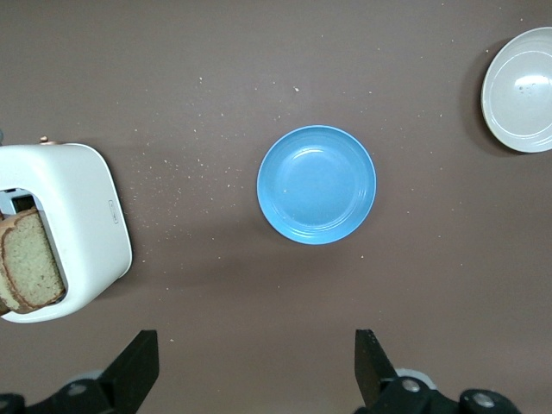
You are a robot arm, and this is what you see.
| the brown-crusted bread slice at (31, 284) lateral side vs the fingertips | left |
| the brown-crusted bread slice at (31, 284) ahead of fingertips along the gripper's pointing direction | 20 cm |
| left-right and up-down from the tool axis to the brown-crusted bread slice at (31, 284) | left: 26 cm, then down: 4 cm |
